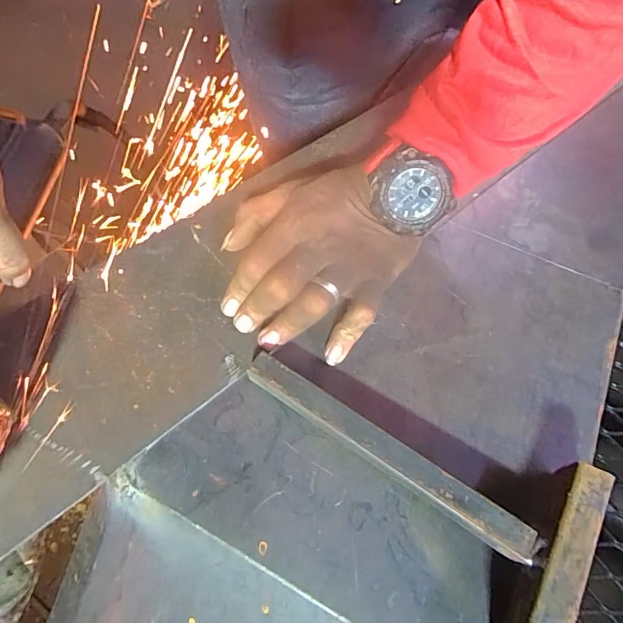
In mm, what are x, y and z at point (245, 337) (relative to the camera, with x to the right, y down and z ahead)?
(-43, 17, 286)

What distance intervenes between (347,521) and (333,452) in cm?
3.6

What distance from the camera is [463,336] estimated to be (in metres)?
0.293

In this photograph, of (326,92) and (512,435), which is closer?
(512,435)

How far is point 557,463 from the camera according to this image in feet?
0.830

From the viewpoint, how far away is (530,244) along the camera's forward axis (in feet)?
1.108

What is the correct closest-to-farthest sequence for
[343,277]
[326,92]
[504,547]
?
1. [504,547]
2. [343,277]
3. [326,92]

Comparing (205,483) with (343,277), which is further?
(343,277)

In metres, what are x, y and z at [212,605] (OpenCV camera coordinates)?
(-0.053, 0.157, 0.234)

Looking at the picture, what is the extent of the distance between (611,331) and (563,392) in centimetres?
6.5

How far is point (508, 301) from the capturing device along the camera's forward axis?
0.311 m

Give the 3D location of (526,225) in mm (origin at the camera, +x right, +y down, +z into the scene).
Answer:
(170, -69, 348)

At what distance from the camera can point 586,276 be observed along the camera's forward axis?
1.060 ft

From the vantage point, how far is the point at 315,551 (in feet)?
0.746

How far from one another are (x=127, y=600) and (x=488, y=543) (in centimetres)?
20.1

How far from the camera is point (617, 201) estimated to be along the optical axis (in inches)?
14.20

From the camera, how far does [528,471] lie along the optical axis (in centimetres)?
25.0

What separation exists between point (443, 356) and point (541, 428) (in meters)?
0.070

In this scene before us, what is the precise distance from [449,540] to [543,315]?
0.543 ft

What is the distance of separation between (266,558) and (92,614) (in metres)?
0.122

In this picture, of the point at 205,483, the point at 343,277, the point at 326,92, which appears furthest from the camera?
the point at 326,92

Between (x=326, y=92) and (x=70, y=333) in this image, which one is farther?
(x=326, y=92)

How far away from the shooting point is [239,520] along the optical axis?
0.233 m
